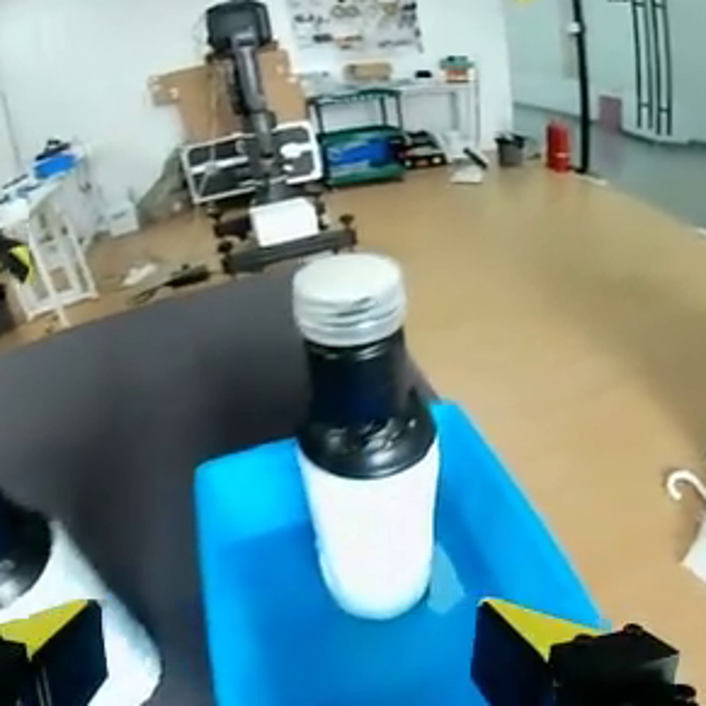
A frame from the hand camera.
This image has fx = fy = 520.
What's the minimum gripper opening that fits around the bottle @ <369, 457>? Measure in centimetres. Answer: Probably around 5.7 centimetres.
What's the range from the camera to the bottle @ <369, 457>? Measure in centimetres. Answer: It's about 20.3 centimetres away.
